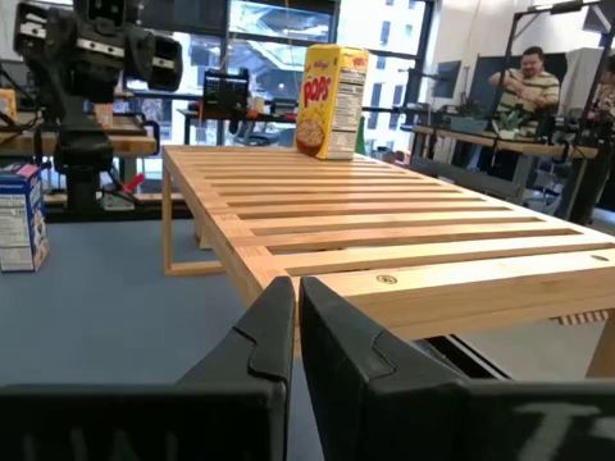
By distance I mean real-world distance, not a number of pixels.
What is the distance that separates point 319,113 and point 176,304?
26.0 centimetres

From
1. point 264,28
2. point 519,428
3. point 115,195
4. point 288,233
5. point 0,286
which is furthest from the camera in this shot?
point 264,28

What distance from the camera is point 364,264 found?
7.27 inches

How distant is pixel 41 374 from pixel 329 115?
0.365 m

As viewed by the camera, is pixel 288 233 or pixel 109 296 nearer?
pixel 288 233

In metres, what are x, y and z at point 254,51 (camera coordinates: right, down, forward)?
(-0.395, -1.311, 3.013)

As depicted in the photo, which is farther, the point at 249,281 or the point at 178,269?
the point at 178,269

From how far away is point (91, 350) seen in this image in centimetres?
34.3

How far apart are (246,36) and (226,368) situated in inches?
127.99

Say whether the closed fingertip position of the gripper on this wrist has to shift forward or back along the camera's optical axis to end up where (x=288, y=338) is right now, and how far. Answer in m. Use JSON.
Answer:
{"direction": "back", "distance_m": 0.038}

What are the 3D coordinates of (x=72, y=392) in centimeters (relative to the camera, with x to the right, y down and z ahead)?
(-2.0, 1.4, 3.3)

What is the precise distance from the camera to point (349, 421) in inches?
2.58

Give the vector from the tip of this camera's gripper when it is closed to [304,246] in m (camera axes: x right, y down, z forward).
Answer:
(-0.001, -0.010, 0.089)

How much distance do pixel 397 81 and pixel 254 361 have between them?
3.958 meters

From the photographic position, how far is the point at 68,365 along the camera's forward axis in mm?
324

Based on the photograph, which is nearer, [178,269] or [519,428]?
[519,428]

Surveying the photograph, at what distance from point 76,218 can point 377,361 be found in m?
0.692

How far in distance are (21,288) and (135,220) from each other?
0.258 m

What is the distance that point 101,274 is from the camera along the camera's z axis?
465 mm

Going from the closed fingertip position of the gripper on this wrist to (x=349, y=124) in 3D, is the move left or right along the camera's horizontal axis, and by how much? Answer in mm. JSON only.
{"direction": "right", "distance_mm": 46}

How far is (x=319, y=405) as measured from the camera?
0.271ft

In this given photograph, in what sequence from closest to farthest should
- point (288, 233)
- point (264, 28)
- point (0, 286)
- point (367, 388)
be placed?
point (367, 388), point (288, 233), point (0, 286), point (264, 28)

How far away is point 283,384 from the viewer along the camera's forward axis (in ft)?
0.180

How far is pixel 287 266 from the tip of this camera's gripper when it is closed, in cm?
5.9

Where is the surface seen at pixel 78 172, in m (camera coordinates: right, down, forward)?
(-0.372, -0.095, 0.639)

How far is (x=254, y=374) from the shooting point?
59 millimetres

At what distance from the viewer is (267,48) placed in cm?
305.2
